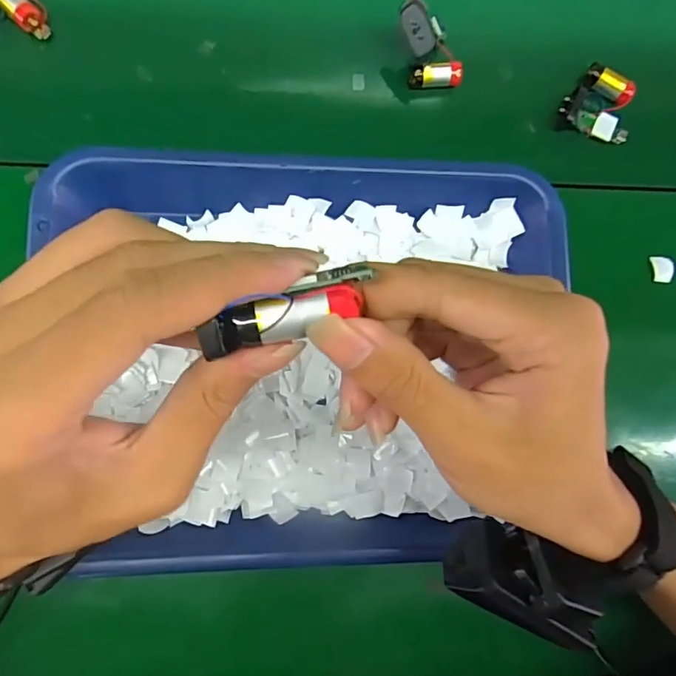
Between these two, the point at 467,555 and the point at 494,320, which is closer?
the point at 494,320

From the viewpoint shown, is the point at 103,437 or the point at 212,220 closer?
the point at 103,437

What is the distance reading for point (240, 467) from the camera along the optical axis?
309 mm

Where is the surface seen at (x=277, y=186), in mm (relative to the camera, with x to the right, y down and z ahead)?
(-39, -99, 330)

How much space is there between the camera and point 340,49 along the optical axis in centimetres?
56.7

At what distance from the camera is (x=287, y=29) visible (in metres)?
0.556

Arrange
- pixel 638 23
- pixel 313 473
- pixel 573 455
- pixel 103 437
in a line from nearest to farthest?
pixel 103 437 → pixel 573 455 → pixel 313 473 → pixel 638 23

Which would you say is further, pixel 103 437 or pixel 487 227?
pixel 487 227

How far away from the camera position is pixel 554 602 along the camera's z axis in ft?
0.654

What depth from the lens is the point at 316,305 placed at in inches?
5.55

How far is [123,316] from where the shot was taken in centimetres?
11.5

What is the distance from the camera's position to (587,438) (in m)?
0.163

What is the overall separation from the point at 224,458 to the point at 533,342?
0.216m

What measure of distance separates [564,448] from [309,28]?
0.556 meters

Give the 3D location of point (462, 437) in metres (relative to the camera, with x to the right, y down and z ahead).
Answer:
(0.038, 0.030, 0.152)

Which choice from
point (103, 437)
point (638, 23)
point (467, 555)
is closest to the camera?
point (103, 437)

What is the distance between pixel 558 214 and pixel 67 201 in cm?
31.4

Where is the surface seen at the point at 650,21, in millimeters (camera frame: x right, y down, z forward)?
(263, -266, 425)

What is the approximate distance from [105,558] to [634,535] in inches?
9.95

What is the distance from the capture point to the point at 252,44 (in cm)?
55.4

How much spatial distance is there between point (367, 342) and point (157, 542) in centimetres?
22.0

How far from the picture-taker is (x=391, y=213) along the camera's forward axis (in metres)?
0.352

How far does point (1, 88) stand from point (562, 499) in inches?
20.62
